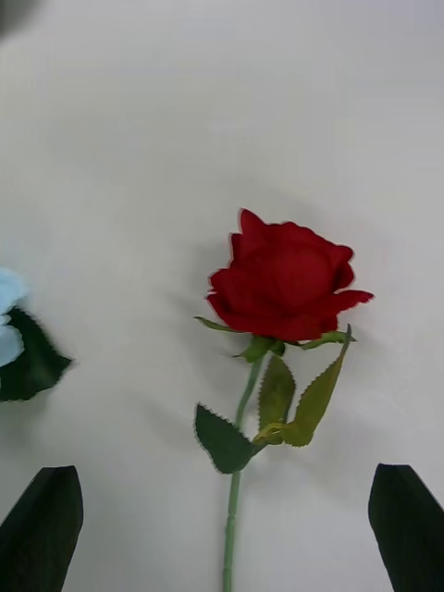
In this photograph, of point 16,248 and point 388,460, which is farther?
point 16,248

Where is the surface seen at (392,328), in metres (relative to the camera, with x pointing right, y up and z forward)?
(0.111, -0.020, 0.229)

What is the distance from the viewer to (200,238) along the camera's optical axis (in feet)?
0.856

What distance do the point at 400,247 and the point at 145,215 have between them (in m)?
0.179

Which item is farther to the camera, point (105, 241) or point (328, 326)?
point (105, 241)

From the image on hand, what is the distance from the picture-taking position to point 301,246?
7.23 inches

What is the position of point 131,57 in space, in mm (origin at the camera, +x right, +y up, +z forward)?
(-69, 195, 292)

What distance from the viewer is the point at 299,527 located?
224mm

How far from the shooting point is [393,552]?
0.276 ft

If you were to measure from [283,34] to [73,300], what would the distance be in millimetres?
254

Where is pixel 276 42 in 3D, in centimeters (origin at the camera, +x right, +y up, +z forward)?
(4.4, 19.2, 27.0)

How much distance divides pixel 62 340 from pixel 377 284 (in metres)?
0.226

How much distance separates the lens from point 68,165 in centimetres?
29.0

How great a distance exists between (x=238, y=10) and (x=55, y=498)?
337mm

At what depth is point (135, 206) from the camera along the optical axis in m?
0.274

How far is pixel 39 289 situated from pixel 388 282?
0.827 feet

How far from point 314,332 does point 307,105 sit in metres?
0.171

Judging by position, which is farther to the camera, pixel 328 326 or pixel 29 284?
pixel 29 284

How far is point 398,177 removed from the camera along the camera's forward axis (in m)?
0.240

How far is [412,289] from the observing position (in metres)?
0.230

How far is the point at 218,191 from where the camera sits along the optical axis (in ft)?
0.864
